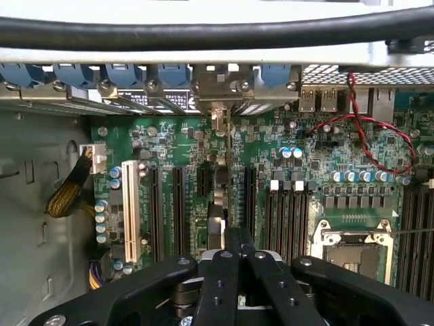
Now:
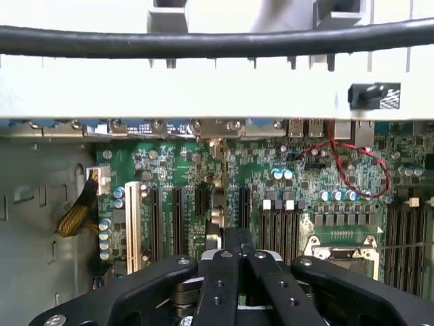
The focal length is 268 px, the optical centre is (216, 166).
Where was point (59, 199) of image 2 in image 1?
[49, 177]
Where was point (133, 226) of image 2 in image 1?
[131, 207]
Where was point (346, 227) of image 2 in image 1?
[358, 210]
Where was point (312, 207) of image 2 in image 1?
[322, 189]
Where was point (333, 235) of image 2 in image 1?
[344, 218]
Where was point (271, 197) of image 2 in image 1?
[279, 177]
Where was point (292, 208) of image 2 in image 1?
[302, 189]
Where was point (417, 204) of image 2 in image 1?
out of view
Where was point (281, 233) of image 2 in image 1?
[289, 216]
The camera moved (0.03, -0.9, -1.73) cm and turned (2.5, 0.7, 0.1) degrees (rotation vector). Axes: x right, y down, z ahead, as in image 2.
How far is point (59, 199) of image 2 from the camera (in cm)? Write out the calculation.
Match in image 1: (49, 177)
Lens distortion: small
Corrected for the turn = (49, 177) rotated by (-2.5, -0.7, -0.1) degrees = (44, 189)
Shift in x = 44 - 59 = -15 px
Pixels from centre = 44 - 216 = -172 px
Depth = (focal length · move right - pixels from centre · move ahead) / shift = (268 · 0.03 - (-172) · (-1.73)) / (-15) = (8.04 - 297.56) / (-15) = -289.52 / (-15) = 19.3 cm
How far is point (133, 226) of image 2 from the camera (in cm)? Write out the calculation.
Match in image 1: (131, 207)
Lens distortion: small
Corrected for the turn = (131, 207) rotated by (-2.5, -0.7, -0.1) degrees = (127, 219)
Shift in y = 219 - 226 = -7 px, too small to triangulate
Estimated depth ≈ 23.6 cm
